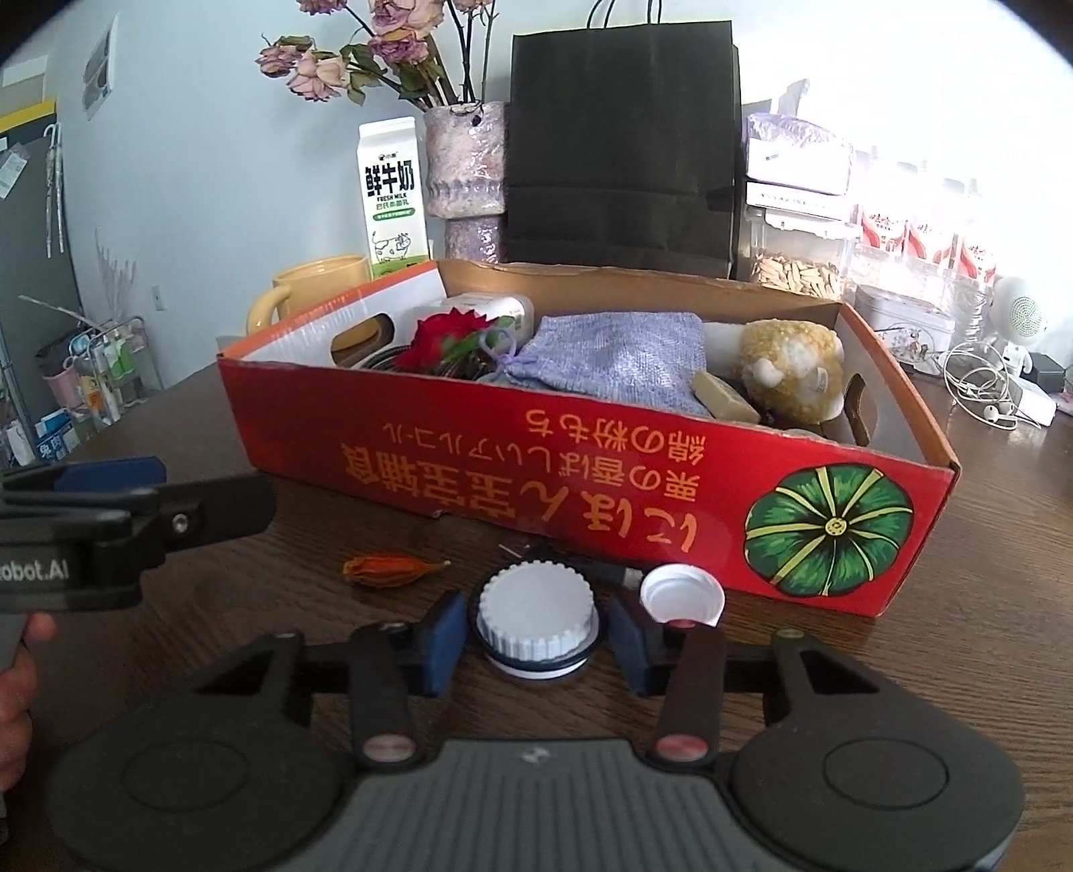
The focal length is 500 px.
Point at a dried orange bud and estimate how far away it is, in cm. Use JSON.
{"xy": [389, 571], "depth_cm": 18.2}
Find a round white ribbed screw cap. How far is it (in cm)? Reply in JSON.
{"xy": [537, 621], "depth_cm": 13.3}
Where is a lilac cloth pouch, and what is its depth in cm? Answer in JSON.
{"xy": [617, 356], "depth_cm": 21.6}
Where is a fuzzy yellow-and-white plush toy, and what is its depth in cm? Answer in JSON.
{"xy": [788, 369], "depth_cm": 21.5}
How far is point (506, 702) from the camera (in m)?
0.144
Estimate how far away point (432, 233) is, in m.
0.575
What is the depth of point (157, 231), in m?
1.008
